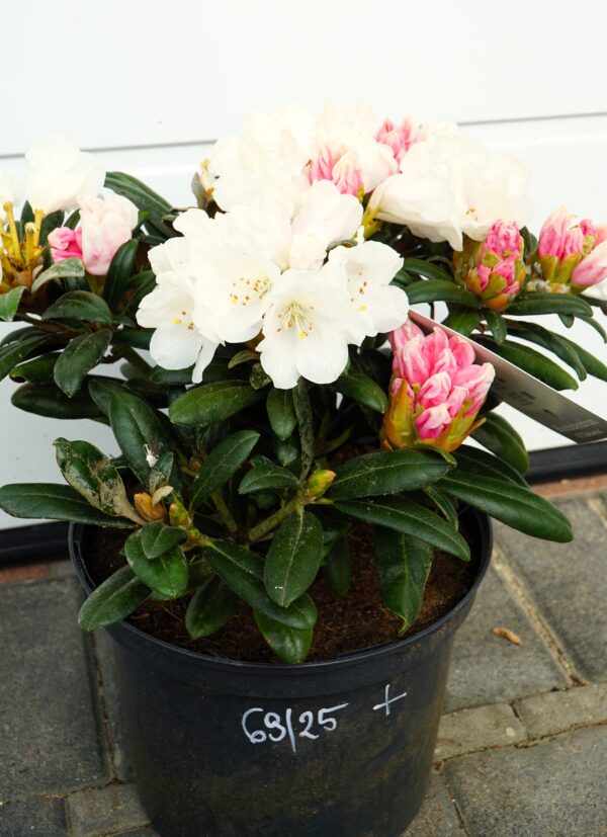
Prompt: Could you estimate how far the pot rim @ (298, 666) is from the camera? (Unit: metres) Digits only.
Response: 0.810

